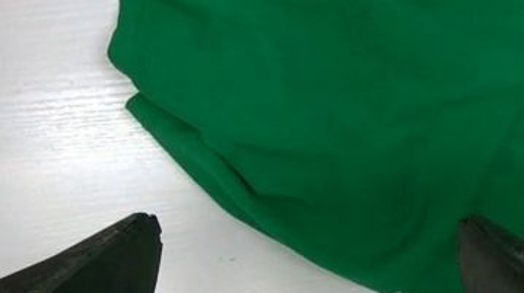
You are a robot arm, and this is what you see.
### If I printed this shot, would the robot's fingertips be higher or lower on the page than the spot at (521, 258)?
higher

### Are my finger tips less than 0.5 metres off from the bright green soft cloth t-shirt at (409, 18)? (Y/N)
Y

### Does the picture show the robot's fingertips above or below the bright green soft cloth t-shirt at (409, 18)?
below

